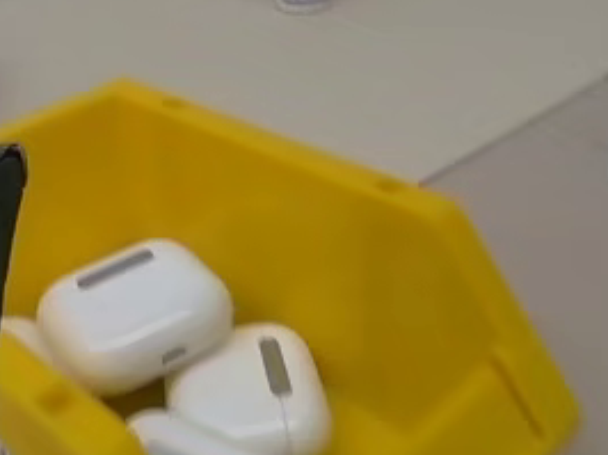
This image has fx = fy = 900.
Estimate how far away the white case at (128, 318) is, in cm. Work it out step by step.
Real size ≈ 5.0 cm
Endpoints: (56, 353), (218, 277)
Size in pixels = √((218 − 56)² + (353 − 277)²) = 179 px
Depth = focal length × real size ÷ size in pixels = 900 × 5.0 ÷ 179 = 25.1 cm
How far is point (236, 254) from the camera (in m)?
0.277
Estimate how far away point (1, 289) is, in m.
0.094
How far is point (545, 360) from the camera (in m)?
0.218
